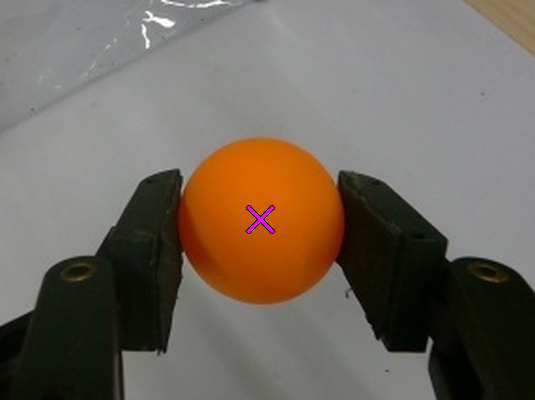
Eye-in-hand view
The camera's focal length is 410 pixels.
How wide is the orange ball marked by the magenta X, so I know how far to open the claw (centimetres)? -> 3.5
